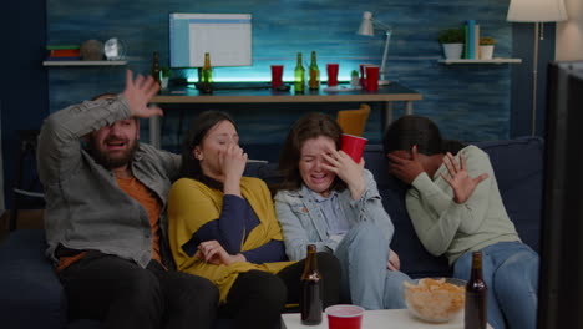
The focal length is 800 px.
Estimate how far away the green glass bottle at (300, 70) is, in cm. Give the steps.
Endpoints: (299, 52), (299, 93)
True size ~ 29.4 cm
Apparent size = 93 - 52 = 41 px
Distance = focal length * true size / apparent size = 800 * 29.4 / 41 = 573.7 cm
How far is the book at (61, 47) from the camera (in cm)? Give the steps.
Endpoints: (46, 47), (80, 46)
True size ~ 23.0 cm
Apparent size = sqrt((80 - 46)**2 + (47 - 46)**2) = 34 px
Distance = focal length * true size / apparent size = 800 * 23.0 / 34 = 541.2 cm
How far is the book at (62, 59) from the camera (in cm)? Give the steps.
Endpoints: (44, 59), (80, 58)
True size ~ 24.3 cm
Apparent size = sqrt((80 - 44)**2 + (59 - 58)**2) = 36 px
Distance = focal length * true size / apparent size = 800 * 24.3 / 36 = 540.0 cm
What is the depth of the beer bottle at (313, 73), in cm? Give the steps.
Endpoints: (314, 50), (314, 91)
True size ~ 27.7 cm
Apparent size = 91 - 50 = 41 px
Distance = focal length * true size / apparent size = 800 * 27.7 / 41 = 540.5 cm
